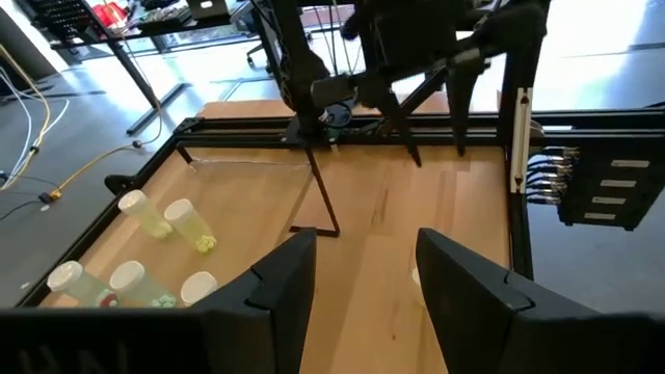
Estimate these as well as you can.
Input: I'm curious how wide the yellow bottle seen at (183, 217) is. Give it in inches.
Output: About 1.0 inches
